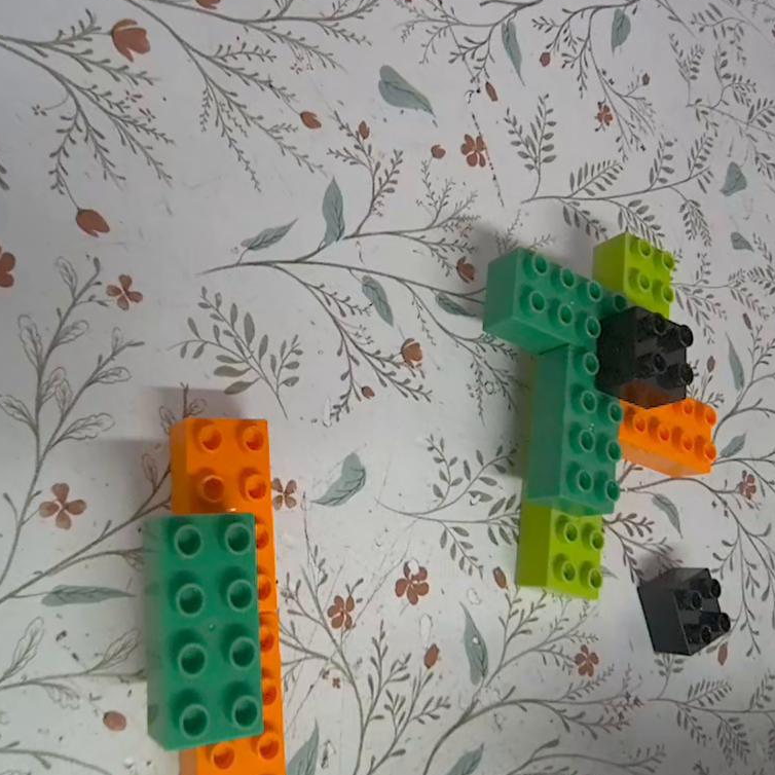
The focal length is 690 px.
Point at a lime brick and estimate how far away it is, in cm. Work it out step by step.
Location: (631, 267)
Edges: (596, 248), (672, 289)
Span in the image = sqrt((672 - 596)**2 + (289 - 248)**2) = 86 px
True span ~ 4.0 cm
Depth = focal length * true span / span in the image = 690 * 4.0 / 86 = 32.1 cm
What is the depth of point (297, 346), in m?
0.280
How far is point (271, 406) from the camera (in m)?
0.271
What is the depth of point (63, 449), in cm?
23.6
